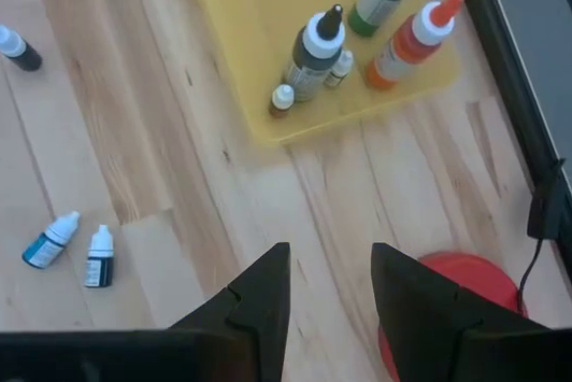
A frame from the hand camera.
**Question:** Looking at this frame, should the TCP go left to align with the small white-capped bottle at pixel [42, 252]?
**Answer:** yes

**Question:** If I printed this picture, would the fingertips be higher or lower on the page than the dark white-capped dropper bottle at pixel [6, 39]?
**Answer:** lower

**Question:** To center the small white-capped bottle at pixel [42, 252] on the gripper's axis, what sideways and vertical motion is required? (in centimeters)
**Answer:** 20.3 left and 7.5 down

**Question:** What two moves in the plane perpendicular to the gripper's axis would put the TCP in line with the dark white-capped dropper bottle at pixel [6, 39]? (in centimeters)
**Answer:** 22.2 left and 7.4 up

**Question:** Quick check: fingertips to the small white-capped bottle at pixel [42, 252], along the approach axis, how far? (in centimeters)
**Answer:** 13.1

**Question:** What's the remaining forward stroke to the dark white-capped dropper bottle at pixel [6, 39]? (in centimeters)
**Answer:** 17.7

